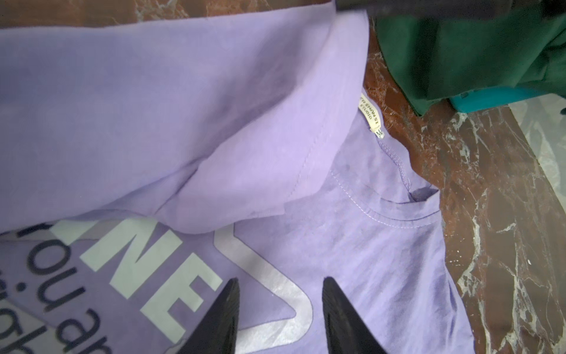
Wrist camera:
Prompt: Moving straight at a fixed speed, which of the label at (366, 107) or the dark lettering at (54, 304) would take the camera fewer seconds to touch?
Response: the dark lettering

Prompt: Suppose the dark lettering at (54, 304) leans over sideways onto the label at (366, 107). Which side of the dark lettering at (54, 304) should be propped, left or right, camera's view?
Response: right

Prompt: If a laser dot intended for the label at (366, 107) fell on the dark lettering at (54, 304), would the dot be off to the left or right of where it should be?
Response: left

